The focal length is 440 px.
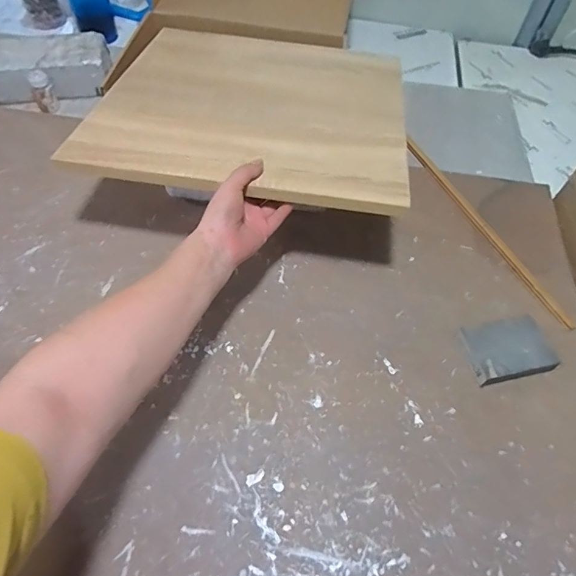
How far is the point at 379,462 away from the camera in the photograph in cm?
44.9

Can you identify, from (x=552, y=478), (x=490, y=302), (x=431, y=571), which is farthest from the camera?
(x=490, y=302)

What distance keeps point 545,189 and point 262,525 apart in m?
0.659

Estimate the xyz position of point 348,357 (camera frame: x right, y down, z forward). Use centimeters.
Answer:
(7.2, 8.3, 52.1)

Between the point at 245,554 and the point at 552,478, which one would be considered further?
the point at 552,478

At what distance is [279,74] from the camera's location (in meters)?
0.662

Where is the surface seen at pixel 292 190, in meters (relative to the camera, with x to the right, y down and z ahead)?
(0.005, -0.105, 0.481)

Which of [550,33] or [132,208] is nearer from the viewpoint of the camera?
[132,208]

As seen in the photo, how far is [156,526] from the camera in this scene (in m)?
0.403

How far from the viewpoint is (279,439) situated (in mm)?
457

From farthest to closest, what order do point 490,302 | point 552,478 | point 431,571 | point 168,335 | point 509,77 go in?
point 509,77 > point 490,302 > point 552,478 > point 431,571 > point 168,335

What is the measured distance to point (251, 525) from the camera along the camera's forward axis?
1.338 feet

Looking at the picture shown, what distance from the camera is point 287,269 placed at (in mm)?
592

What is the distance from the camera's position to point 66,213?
632 mm

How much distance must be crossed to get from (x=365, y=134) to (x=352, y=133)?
0.054 ft

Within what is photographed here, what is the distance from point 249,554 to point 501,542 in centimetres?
24.1

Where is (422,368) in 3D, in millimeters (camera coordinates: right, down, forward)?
(159, 96, 517)

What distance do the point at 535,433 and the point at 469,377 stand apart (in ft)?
0.289

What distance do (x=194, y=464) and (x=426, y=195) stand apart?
509 millimetres

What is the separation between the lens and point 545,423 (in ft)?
1.602

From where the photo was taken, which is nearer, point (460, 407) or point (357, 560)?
point (357, 560)

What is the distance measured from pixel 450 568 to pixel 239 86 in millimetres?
628

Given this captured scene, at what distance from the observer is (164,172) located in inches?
19.23
